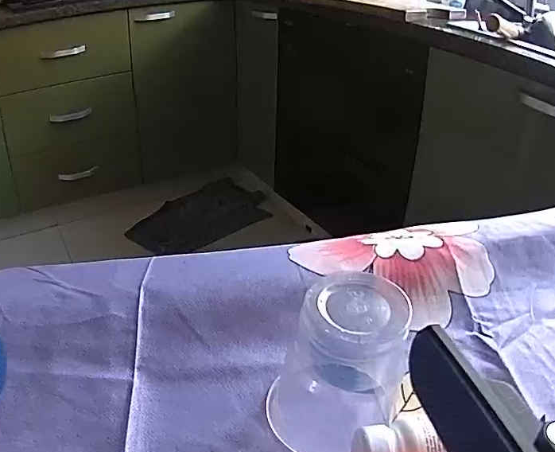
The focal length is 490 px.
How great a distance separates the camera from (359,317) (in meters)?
0.23

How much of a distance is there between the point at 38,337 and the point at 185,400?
3.95 inches

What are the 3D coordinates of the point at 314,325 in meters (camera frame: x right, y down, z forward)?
(0.018, 0.046, 0.223)

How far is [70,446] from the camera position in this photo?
0.746ft

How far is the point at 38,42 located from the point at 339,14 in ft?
3.00

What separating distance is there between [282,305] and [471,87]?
32.15 inches

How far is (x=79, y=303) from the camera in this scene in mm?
295

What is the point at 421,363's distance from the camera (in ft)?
0.35

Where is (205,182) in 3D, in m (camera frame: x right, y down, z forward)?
(-0.289, -0.174, 1.953)

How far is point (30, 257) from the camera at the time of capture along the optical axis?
1489 mm

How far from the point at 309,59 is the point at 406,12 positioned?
0.41 meters

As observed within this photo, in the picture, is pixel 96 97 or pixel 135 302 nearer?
pixel 135 302

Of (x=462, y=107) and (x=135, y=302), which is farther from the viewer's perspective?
(x=462, y=107)

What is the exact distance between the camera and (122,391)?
261 mm

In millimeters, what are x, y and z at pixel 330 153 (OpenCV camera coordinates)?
(158, -213, 1434)

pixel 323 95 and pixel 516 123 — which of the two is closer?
pixel 516 123

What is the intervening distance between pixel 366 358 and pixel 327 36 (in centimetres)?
120.2

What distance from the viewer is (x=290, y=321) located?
0.32m

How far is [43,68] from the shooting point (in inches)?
53.50

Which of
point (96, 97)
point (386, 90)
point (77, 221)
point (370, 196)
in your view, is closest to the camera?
point (386, 90)

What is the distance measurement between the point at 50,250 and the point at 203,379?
4.733ft

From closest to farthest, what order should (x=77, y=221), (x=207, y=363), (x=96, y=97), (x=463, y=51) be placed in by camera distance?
(x=207, y=363) < (x=463, y=51) < (x=96, y=97) < (x=77, y=221)

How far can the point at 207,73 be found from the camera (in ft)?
5.56
